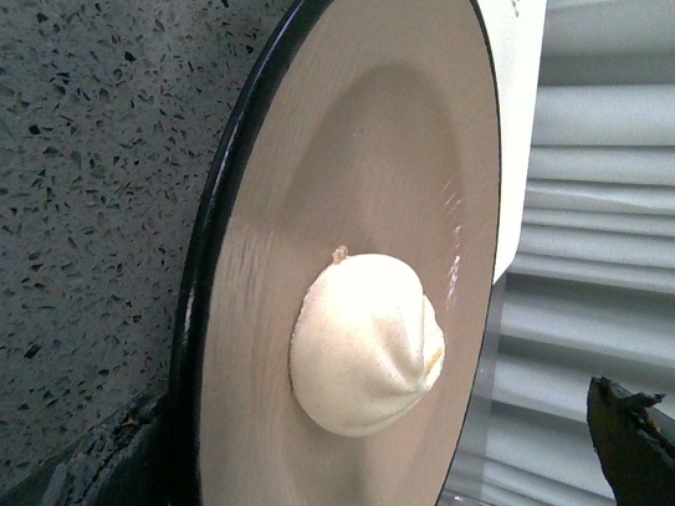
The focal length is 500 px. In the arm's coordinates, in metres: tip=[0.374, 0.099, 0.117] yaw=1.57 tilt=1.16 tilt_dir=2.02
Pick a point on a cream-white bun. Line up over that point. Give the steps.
Cream-white bun: at (367, 352)
Where the gripper would land: (140, 352)
Error right in the picture ≈ 0.032 m
Error up in the picture ≈ -0.001 m
Picture right, in the arm's axes = (cos(yaw), sin(yaw)) = (cos(1.57), sin(1.57)) = (0.001, 1.000)
Picture up, in the arm's axes = (-sin(yaw), cos(yaw)) = (-1.000, 0.001)
Move = error right × picture right + error up × picture up = 0.032 × (0.001, 1.000) + (-0.001) × (-1.000, 0.001) = (0.001, 0.032) m
Target = tip + move = (0.374, 0.099) + (0.001, 0.032) = (0.375, 0.131) m
Length of the move = √(0.001² + 0.032²) = 0.032 m
Lined up before the move (within 0.02 m)? 0.032 ≥ 0.02, so no
